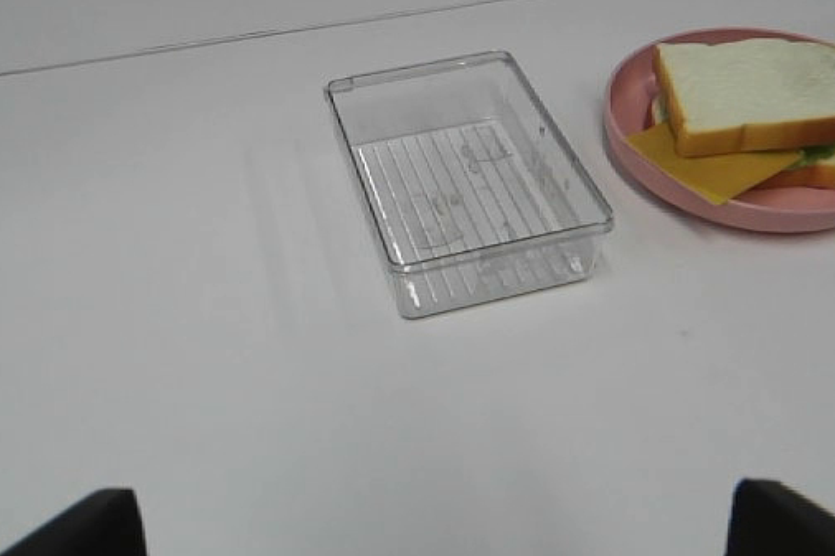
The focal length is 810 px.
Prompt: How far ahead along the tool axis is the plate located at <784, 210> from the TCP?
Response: approx. 383 mm

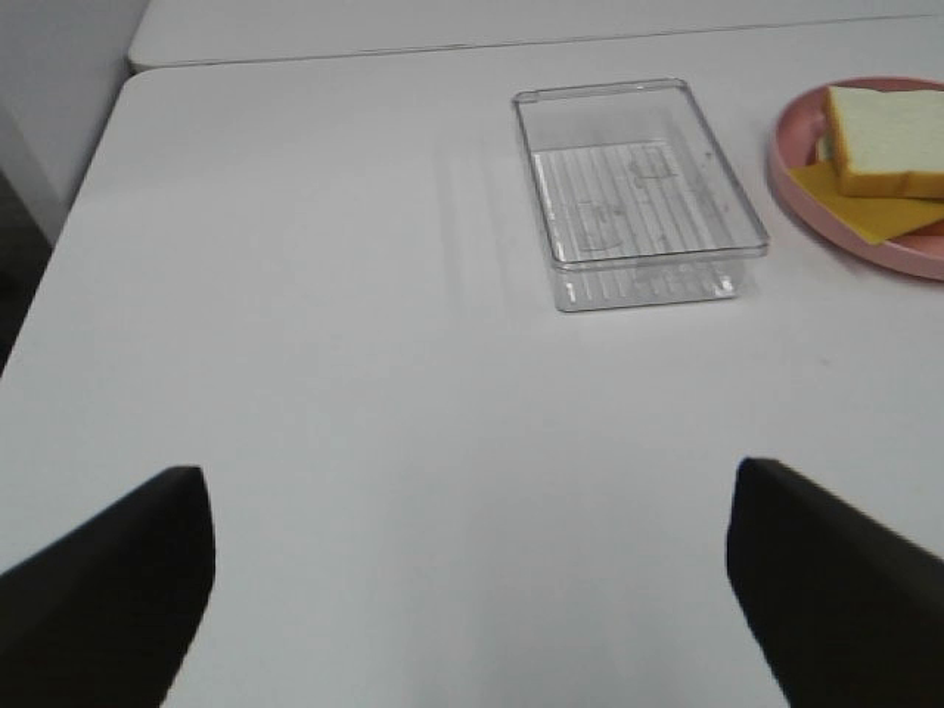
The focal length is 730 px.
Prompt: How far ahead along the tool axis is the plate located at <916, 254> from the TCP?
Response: approx. 342 mm

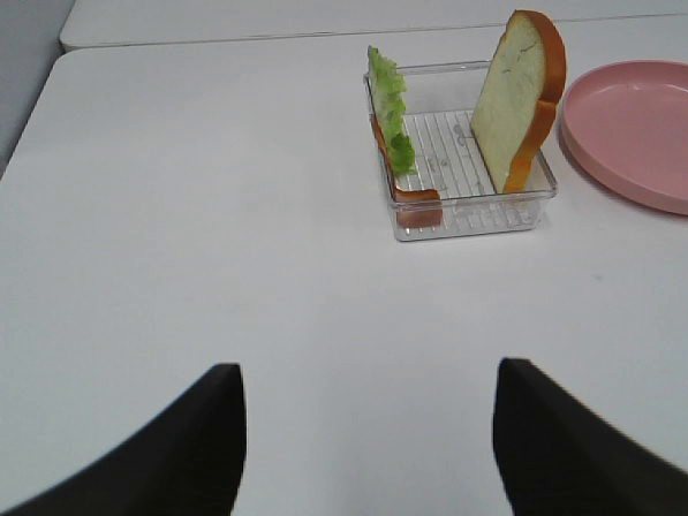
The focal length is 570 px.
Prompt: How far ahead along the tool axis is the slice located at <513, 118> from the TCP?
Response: approx. 379 mm

